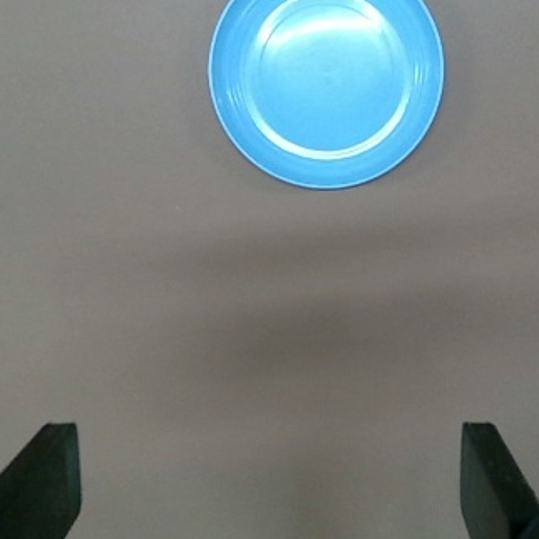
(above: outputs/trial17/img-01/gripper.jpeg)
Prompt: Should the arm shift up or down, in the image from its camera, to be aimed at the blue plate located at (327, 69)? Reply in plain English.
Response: Camera frame says up.

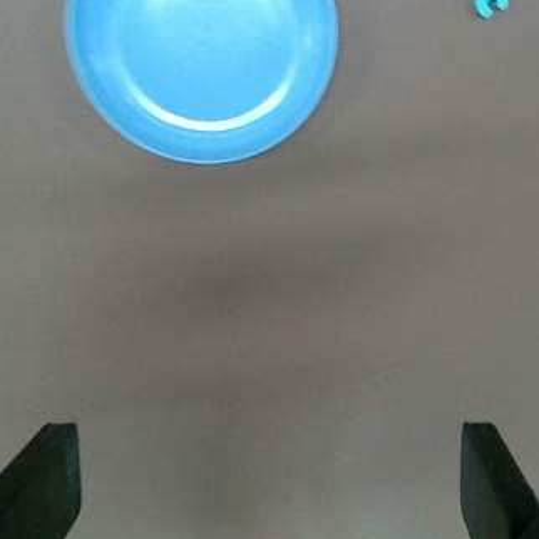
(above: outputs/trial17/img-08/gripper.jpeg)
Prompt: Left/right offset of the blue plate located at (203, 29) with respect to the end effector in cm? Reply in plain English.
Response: Close to 7.4 centimeters to the left.

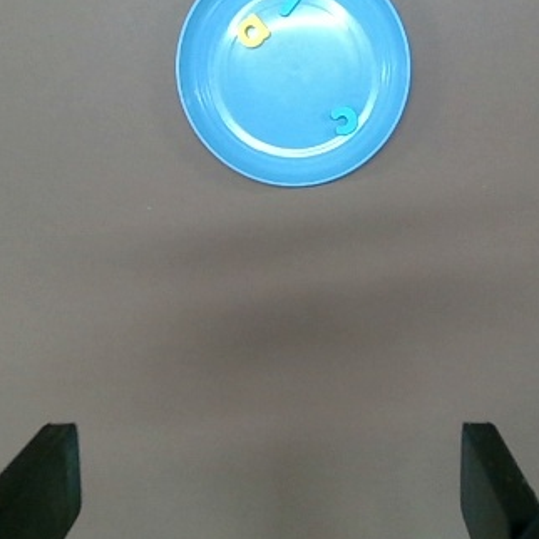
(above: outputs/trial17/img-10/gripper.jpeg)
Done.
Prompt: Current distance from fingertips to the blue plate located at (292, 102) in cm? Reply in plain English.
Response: Something like 42.8 centimeters.

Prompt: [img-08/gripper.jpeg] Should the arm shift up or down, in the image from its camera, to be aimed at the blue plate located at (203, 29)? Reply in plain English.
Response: Direction: up.

